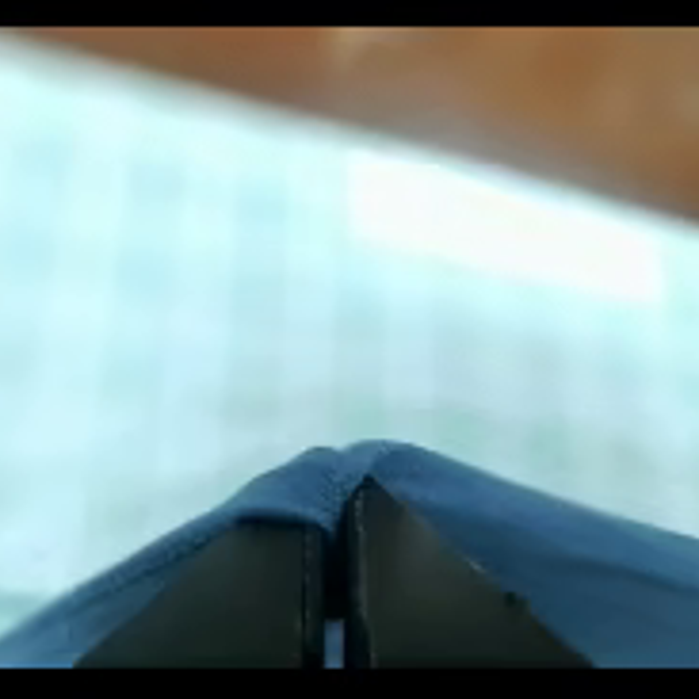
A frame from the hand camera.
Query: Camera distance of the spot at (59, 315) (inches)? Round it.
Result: I'd say 22 inches.
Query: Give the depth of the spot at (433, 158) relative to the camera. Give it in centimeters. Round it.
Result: Somewhere near 73 centimeters.
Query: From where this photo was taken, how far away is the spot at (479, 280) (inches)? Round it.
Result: It's roughly 28 inches from the lens.
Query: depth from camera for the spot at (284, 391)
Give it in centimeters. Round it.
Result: The camera is 60 centimeters from the spot at (284, 391).
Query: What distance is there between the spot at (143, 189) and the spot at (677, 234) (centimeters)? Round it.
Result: roughly 47 centimeters
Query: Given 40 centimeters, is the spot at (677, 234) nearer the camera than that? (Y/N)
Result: N.
